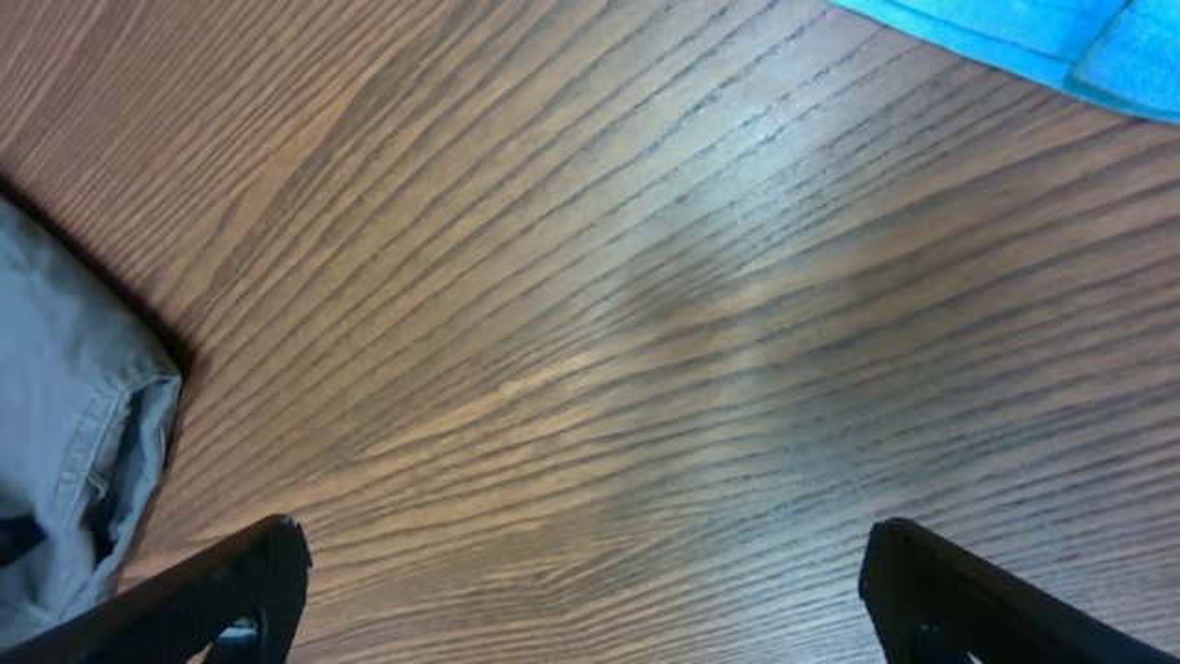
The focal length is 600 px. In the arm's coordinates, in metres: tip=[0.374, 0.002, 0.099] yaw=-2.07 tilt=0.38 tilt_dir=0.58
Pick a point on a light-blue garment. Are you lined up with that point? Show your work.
Light-blue garment: pixel (1092, 47)
Where the gripper would land: (698, 359)
Offset right in the picture ≈ 0.086 m
Offset up in the picture ≈ 0.085 m
Picture right, in the arm's axes = (cos(yaw), sin(yaw)) = (cos(-2.07), sin(-2.07)) = (-0.479, -0.878)
Picture up, in the arm's axes = (-sin(yaw), cos(yaw)) = (0.878, -0.479)
Move = offset right × picture right + offset up × picture up = 0.086 × (-0.479, -0.878) + 0.085 × (0.878, -0.479) = (0.033, -0.116) m
Goal = tip + move = (0.374, 0.002) + (0.033, -0.116) = (0.407, -0.114) m
Length of the move = √(0.033² + (-0.116)²) = 0.121 m
Lined up (within 0.02 m)? 0.121 ≥ 0.02, so no
